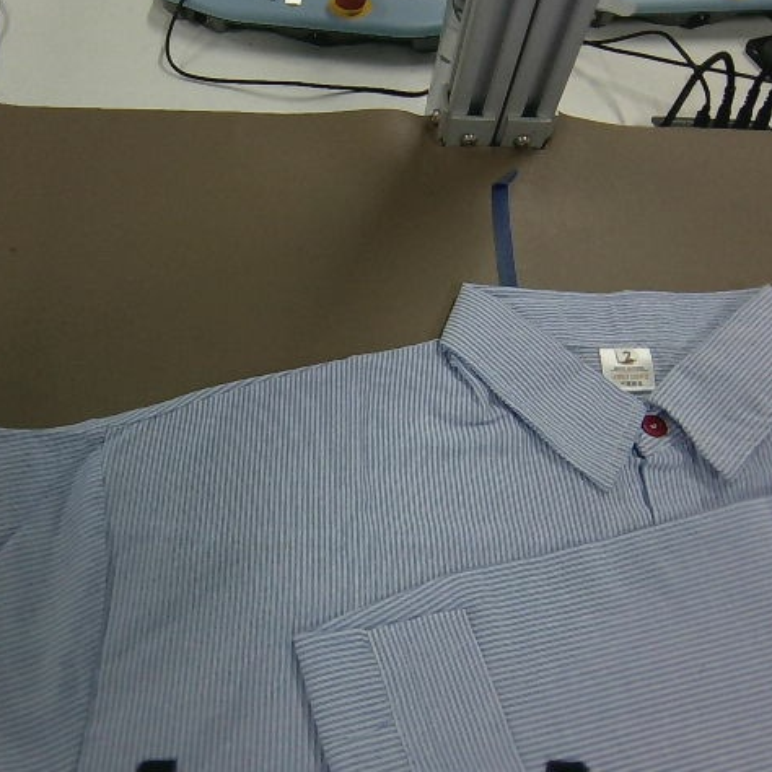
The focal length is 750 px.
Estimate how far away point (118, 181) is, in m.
0.45
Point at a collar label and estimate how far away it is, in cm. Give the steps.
Position in the image: (627, 368)
Edges: (601, 369), (653, 369)
Apparent size = 653 − 601 = 52 px
True size ≈ 2.6 cm
Depth = focal length × true size ÷ apparent size = 750 × 2.6 ÷ 52 = 37.5 cm
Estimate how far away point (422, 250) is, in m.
0.43
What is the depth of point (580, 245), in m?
0.43
